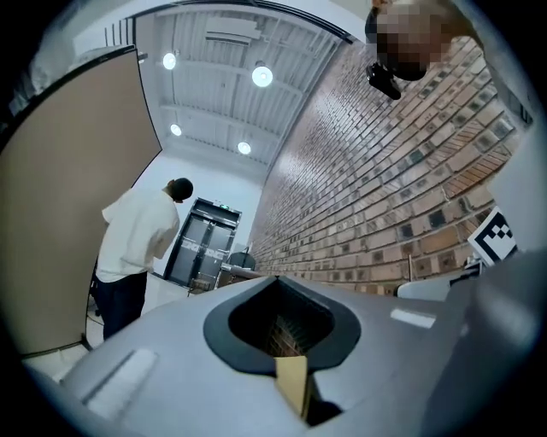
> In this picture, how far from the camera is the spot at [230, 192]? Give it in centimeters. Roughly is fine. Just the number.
477
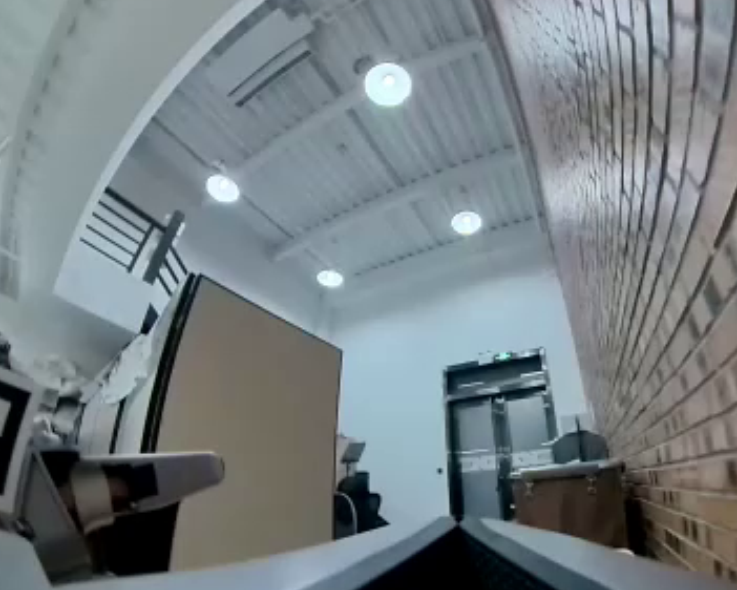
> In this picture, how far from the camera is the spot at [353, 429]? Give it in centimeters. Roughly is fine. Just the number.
556
